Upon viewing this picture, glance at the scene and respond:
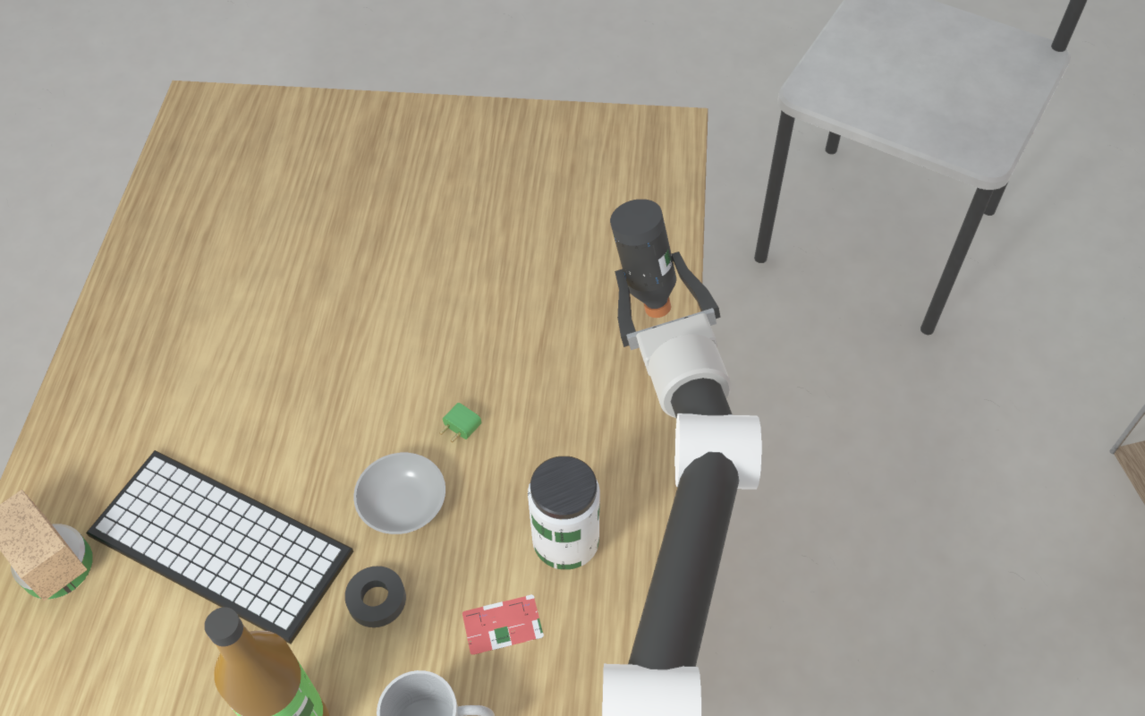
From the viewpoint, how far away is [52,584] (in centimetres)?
128.1

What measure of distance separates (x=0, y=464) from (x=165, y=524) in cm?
102.0

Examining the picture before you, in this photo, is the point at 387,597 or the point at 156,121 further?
the point at 156,121

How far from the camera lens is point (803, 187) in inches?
100.85

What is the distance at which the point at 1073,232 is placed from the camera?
247.4cm

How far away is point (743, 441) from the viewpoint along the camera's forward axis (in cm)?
101.6

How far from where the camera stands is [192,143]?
5.768 ft

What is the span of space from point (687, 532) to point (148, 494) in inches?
29.77

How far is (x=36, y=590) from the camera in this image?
126.7 centimetres

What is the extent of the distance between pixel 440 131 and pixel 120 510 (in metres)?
0.753

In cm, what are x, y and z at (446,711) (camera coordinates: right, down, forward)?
(-13.9, 39.1, 124.1)

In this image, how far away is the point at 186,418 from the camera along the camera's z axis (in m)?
1.469

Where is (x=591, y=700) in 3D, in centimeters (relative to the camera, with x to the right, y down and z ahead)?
(2.1, 38.1, 125.0)

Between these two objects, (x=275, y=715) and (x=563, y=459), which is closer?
(x=275, y=715)

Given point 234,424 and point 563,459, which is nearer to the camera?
point 563,459

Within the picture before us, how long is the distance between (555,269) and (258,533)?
0.548 meters

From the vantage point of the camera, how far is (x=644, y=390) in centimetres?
148.3
